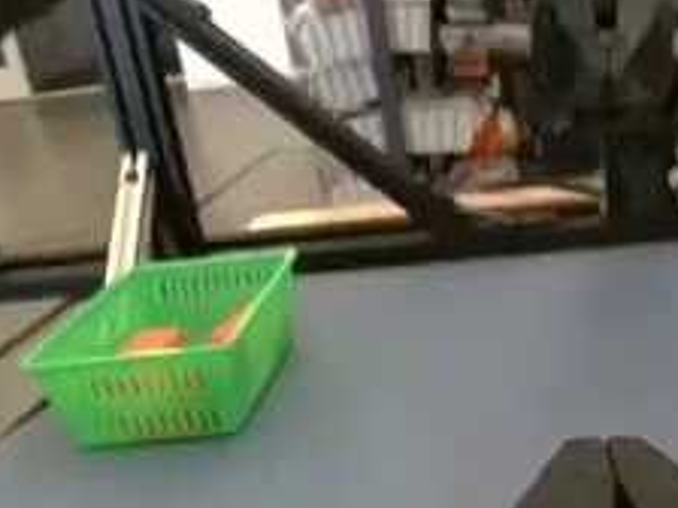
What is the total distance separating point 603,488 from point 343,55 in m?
2.808

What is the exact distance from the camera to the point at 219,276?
2.068 ft

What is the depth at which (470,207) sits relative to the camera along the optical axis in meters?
0.736

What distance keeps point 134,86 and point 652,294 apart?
40.4 centimetres

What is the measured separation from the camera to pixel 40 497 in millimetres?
491

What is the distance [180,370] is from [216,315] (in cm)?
13.8

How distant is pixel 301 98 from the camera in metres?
0.723

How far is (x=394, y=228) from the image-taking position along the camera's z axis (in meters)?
0.764

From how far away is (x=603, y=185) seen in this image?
0.732 metres

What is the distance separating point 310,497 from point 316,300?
244mm

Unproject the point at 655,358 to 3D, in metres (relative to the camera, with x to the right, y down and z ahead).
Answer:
(0.168, 0.055, 0.498)

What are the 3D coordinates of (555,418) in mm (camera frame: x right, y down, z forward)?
(105, 80, 462)

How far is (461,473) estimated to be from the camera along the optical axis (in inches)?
17.02

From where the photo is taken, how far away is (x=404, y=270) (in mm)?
699

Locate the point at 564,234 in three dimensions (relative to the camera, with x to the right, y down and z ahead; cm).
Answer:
(16.3, -1.4, 68.7)

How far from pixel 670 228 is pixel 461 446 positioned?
0.943 feet

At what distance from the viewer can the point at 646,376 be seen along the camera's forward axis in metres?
0.483

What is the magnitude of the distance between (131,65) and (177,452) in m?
0.341
